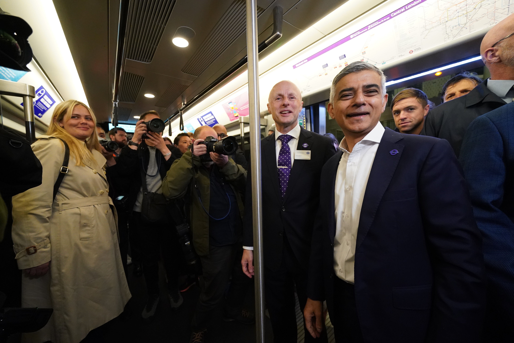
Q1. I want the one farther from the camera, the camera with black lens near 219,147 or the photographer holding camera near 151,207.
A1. photographer holding camera

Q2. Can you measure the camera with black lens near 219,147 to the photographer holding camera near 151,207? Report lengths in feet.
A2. 2.7

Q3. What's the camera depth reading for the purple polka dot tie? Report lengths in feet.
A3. 4.8

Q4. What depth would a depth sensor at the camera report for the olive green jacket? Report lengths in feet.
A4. 5.5

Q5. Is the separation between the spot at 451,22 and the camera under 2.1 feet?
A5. No.

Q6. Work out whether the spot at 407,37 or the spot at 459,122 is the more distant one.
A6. spot at 407,37

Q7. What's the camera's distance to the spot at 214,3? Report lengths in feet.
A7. 5.4

